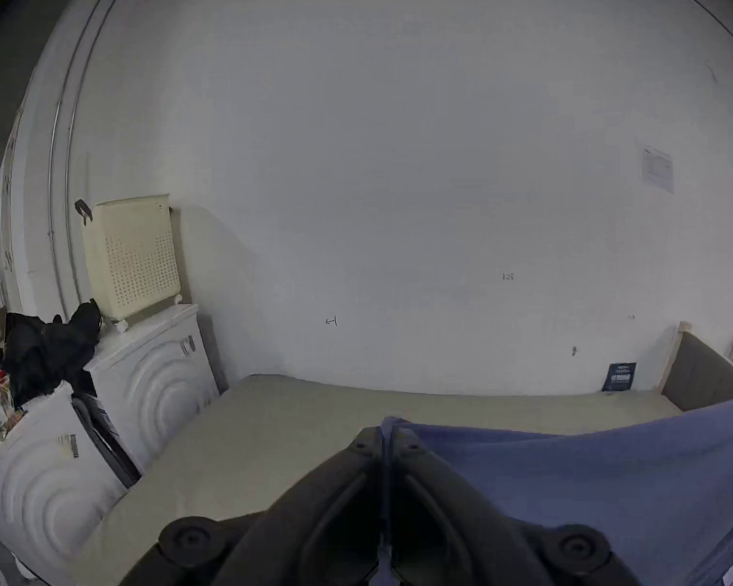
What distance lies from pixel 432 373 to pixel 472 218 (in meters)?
0.593

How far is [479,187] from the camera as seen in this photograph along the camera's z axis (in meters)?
0.804

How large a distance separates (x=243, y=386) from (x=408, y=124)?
1173mm

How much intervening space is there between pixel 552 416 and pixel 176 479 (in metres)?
1.268

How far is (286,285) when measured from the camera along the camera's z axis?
3.437ft

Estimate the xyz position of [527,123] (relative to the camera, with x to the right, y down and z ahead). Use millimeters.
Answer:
(518, -583, 701)

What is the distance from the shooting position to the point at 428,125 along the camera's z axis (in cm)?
78.1

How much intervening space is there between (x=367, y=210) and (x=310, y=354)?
616 millimetres

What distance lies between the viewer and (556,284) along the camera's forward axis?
2.706ft

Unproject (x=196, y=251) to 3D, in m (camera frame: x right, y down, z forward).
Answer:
(-0.778, -0.203, 1.107)

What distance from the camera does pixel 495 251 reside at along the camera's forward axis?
0.849 m

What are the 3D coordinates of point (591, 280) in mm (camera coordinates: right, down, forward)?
(823, -66, 785)

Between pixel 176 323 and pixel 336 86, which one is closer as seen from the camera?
pixel 336 86

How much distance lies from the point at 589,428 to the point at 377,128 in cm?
126.9

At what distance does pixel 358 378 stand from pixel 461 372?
41.6 centimetres

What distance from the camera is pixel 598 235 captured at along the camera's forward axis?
739mm

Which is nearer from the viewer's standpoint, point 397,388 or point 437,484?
point 437,484

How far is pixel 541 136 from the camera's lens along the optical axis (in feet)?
2.306

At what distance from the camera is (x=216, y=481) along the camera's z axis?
22.73 inches

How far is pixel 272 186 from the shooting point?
3.113ft

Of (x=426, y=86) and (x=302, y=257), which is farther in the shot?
(x=302, y=257)
